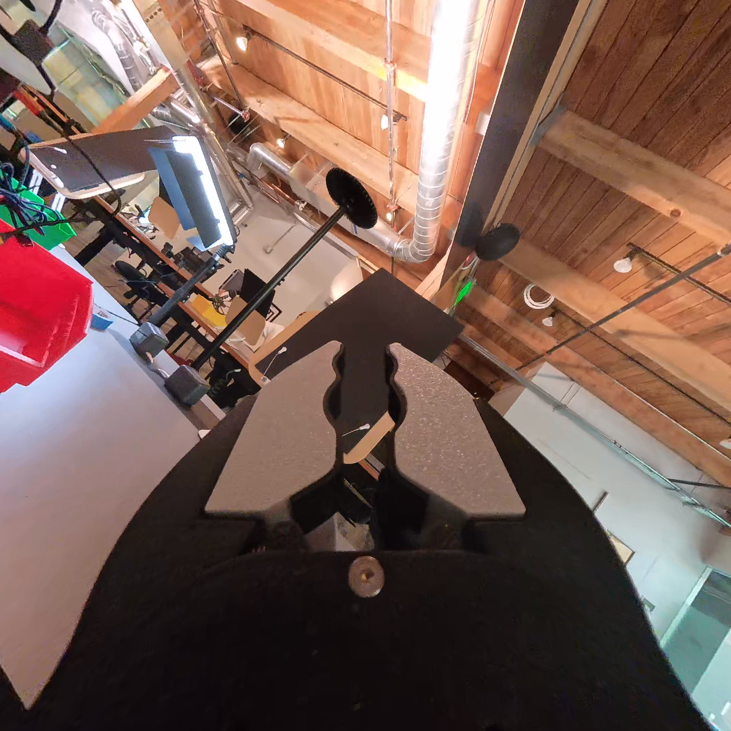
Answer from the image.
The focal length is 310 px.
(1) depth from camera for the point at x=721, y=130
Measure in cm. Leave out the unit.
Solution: 172.2
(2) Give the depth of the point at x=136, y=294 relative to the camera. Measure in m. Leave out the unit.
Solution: 2.902
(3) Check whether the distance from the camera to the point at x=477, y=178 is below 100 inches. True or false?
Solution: True.
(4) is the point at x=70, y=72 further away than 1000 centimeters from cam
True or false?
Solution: False.
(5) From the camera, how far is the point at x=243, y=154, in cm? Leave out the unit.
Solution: 482.9
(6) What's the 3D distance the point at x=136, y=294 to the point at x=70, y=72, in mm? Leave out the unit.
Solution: 4563
